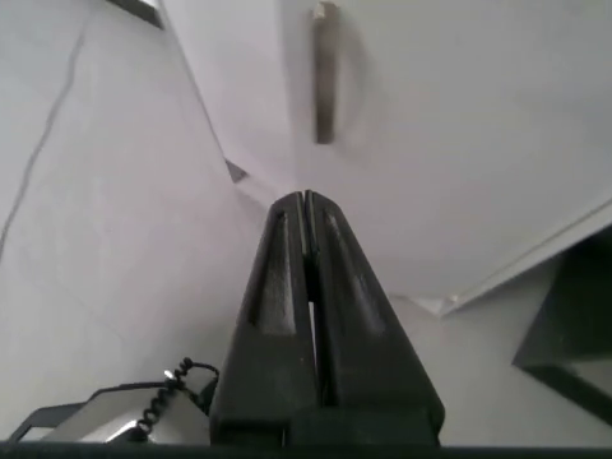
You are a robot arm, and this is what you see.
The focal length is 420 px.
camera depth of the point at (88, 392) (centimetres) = 87.7
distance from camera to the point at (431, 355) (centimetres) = 85.7
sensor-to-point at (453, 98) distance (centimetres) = 33.3
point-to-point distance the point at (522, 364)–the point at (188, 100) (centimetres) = 99.3
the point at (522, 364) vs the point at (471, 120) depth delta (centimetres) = 45.4
